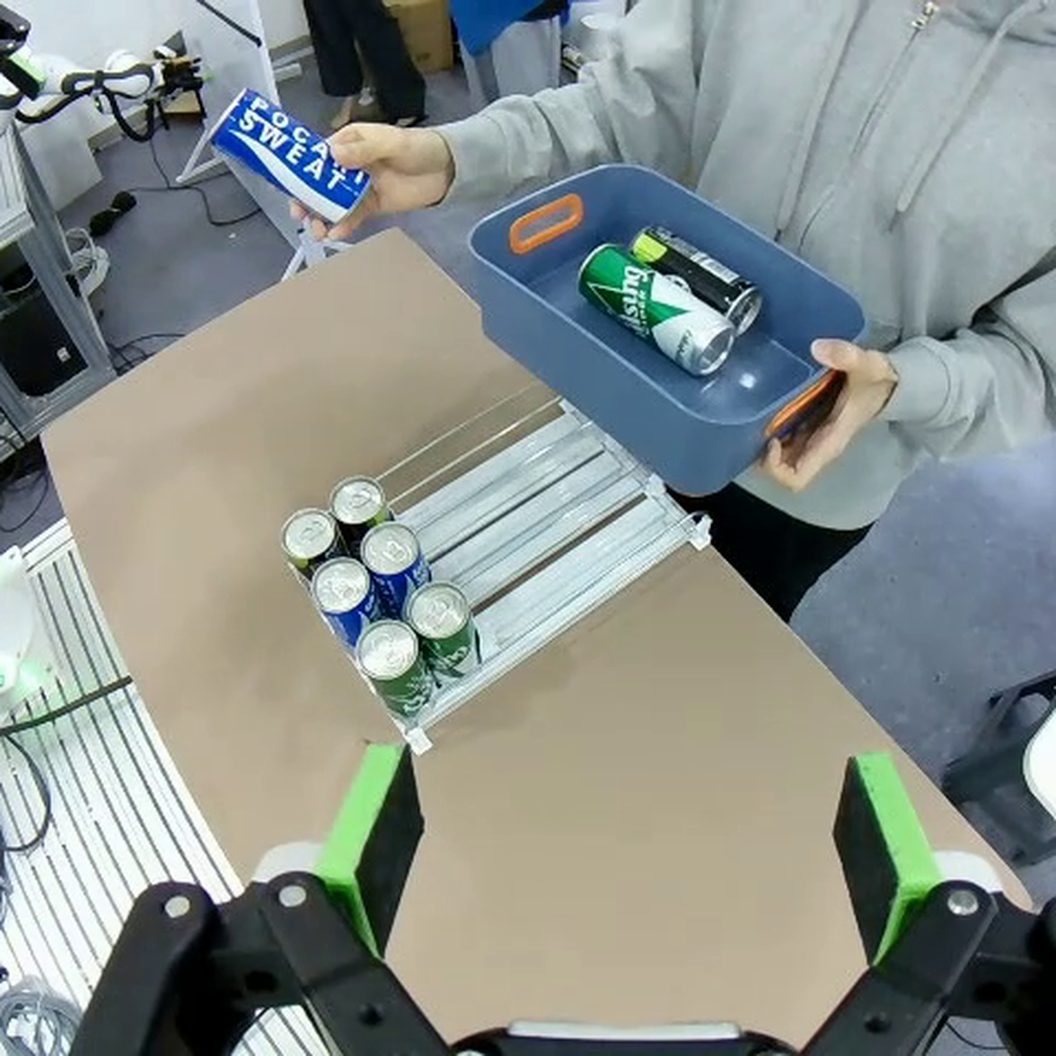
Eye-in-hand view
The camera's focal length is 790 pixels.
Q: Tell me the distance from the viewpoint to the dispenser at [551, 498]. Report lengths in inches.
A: That's 33.9 inches.
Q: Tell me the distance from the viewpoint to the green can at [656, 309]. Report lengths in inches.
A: That's 23.6 inches.
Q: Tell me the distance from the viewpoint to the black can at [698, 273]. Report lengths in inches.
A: That's 24.1 inches.
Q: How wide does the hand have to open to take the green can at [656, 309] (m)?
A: It's about 0.057 meters across.
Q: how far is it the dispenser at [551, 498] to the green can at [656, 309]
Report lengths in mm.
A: The distance is about 310 millimeters.
